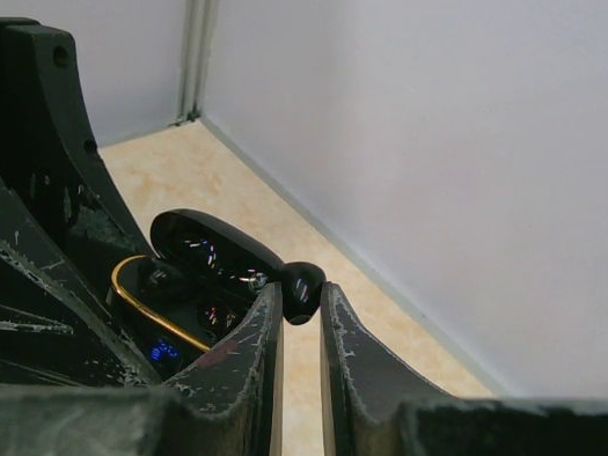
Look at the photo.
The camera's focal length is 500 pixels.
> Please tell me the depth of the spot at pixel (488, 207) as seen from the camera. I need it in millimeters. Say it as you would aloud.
five hundred fifty-seven millimetres
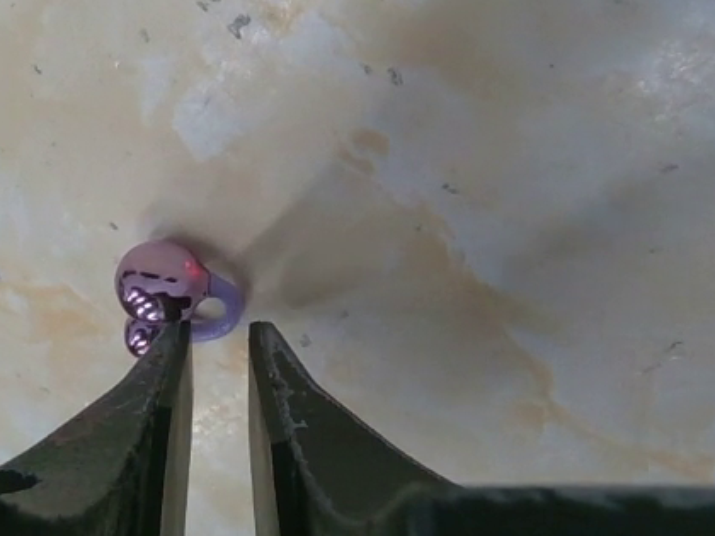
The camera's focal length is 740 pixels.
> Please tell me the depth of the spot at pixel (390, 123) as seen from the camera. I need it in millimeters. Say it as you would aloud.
one hundred twenty-nine millimetres
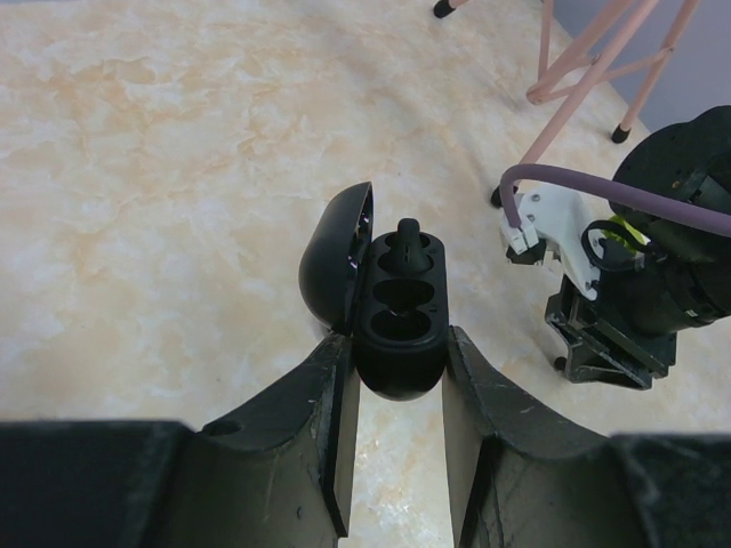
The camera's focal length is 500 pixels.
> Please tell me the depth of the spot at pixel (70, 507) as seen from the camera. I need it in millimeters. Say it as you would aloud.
thirty-two millimetres
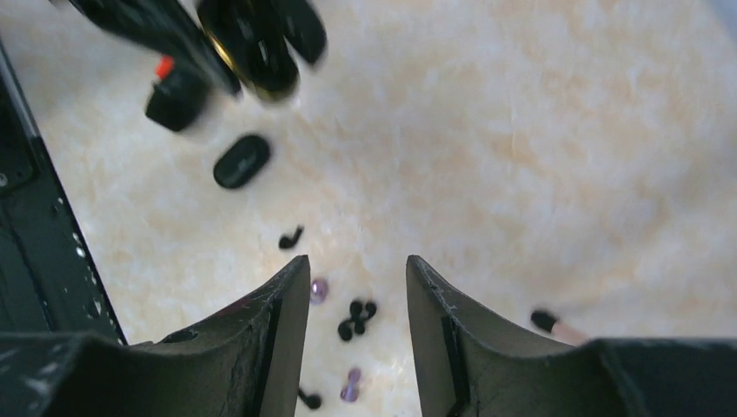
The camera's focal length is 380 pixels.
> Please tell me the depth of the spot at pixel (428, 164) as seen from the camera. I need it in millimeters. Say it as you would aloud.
three hundred ninety millimetres
